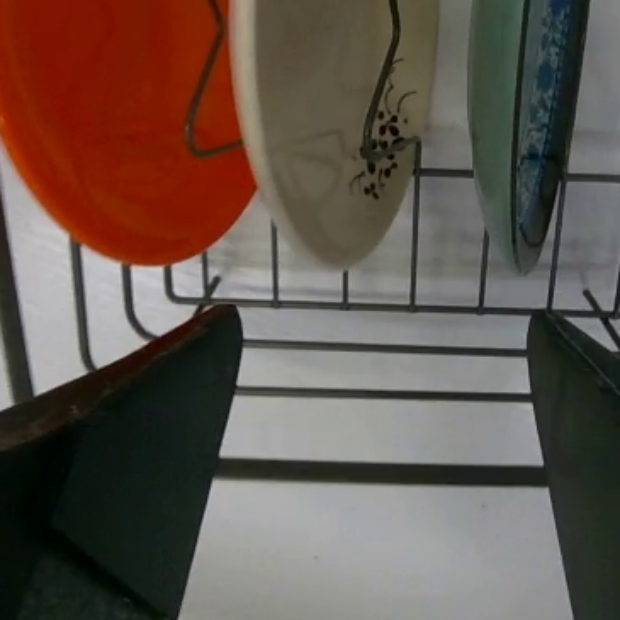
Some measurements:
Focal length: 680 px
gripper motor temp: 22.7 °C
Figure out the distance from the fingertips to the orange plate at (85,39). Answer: 115 mm
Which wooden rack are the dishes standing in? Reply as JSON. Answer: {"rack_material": "metal wire", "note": "the rack isn't wooden, it's a dark wire rack"}
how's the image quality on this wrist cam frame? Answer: a bit soft and grainy
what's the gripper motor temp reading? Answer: The gripper motor temperature reads 22.7 °C.
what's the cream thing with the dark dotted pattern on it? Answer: a plate
